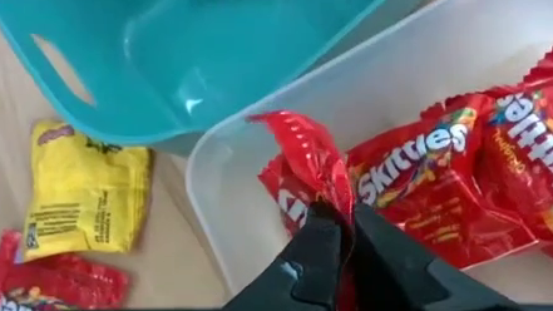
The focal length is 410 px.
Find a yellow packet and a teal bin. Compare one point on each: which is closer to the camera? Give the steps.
Yellow packet: pixel (87, 210), depth ≈ 19.6 cm
Teal bin: pixel (179, 52), depth ≈ 23.0 cm
Compare the depths: 19.6 < 23.0
Answer: yellow packet
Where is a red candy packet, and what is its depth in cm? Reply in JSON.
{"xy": [57, 284], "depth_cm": 19.9}
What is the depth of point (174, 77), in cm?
22.6
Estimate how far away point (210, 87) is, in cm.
21.9
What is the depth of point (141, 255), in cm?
20.2
